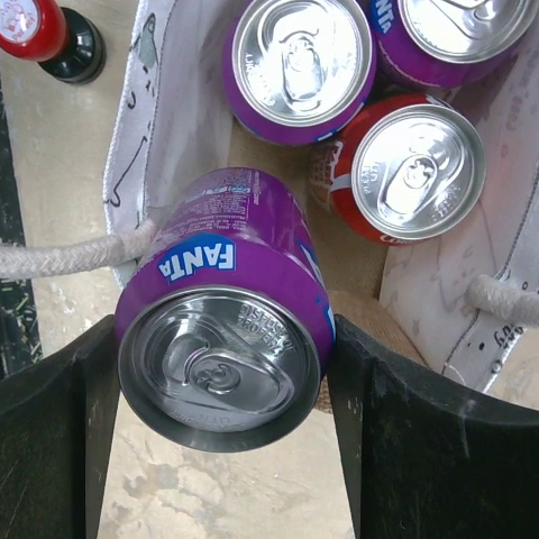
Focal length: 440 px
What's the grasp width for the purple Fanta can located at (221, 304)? I'd estimate 6.0 cm.
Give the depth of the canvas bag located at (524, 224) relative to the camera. It's roughly 16.9 cm from the lens.
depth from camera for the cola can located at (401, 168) Depth: 17.8 cm.
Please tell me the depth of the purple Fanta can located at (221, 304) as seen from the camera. Roughly 11.1 cm from the viewpoint.
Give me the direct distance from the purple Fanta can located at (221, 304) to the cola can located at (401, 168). 11.0 cm or so.
